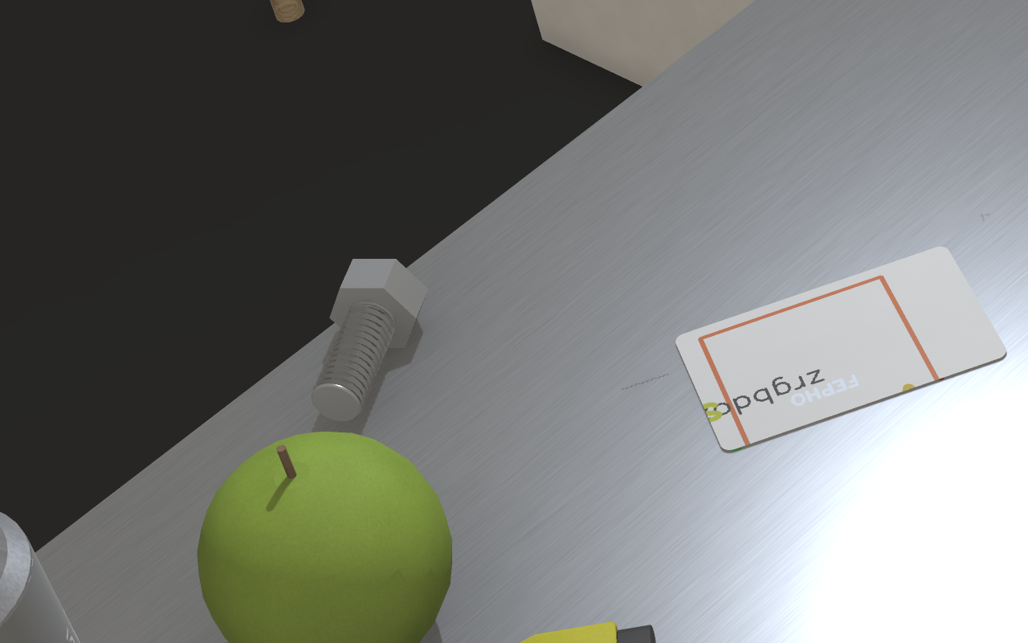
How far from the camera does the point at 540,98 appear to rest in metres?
2.474

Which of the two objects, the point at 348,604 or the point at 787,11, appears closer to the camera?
the point at 348,604

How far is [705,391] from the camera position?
0.824 meters

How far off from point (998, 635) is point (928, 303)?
0.428ft

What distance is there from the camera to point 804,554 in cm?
76.9

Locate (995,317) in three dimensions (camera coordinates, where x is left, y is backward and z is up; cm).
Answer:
(-13.9, -82.0, 0.1)

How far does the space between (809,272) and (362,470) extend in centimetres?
17.6

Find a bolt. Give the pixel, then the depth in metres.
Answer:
(366,332), 0.853 metres

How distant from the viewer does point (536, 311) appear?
87.0cm

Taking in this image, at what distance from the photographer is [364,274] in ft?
2.832

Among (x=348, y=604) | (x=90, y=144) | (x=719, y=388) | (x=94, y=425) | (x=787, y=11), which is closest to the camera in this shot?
(x=348, y=604)

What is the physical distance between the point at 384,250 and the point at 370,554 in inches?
64.54

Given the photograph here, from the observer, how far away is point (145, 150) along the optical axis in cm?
255.8

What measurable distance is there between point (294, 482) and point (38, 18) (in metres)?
2.090

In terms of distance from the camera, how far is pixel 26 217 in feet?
8.285

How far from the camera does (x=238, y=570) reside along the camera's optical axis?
74.0 centimetres

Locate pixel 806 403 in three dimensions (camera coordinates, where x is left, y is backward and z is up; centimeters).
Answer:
(-8.4, -81.1, -2.3)

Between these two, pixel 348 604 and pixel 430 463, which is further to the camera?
pixel 430 463
